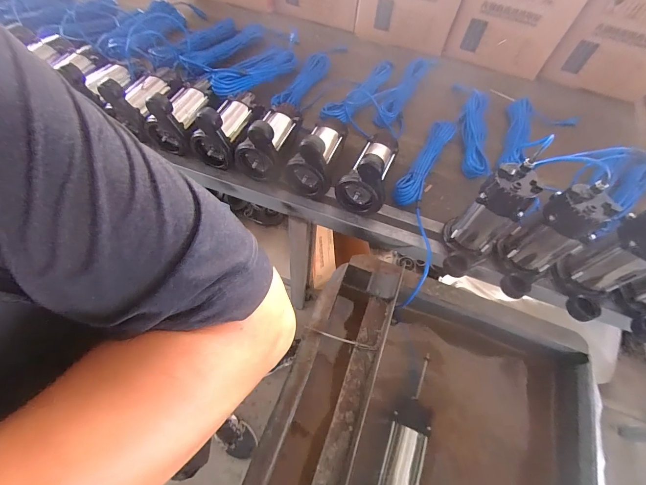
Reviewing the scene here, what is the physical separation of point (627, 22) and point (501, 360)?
1072 mm

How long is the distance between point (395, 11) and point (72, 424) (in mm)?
1365

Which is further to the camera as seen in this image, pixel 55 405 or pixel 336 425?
pixel 336 425

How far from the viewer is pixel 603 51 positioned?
98.5 centimetres

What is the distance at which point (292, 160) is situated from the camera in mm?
731

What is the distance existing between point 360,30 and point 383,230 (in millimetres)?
878

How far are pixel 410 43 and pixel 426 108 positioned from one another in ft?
1.31

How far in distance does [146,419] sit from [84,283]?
0.07 metres

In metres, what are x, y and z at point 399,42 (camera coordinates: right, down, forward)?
(0.307, -0.799, 1.225)

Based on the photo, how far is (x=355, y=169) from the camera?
2.408ft

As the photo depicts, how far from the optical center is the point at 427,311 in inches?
29.64

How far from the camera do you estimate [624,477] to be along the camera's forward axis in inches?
46.21

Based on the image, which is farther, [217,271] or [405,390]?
[405,390]

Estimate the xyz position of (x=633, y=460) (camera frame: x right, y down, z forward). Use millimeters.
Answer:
(1221, 857, 1201)

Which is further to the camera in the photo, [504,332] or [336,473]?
[504,332]

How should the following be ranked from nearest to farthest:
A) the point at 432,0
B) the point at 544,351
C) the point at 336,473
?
the point at 336,473 < the point at 544,351 < the point at 432,0

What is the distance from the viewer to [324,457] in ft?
1.72

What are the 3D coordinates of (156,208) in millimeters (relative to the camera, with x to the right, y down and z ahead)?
(-83, -17, 152)

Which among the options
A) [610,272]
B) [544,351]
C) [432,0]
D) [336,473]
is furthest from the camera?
[432,0]

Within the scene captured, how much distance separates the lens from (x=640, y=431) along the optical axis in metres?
1.21

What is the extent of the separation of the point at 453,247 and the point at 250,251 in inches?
25.46

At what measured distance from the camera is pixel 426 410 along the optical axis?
0.68 metres

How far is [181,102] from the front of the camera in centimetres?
86.8
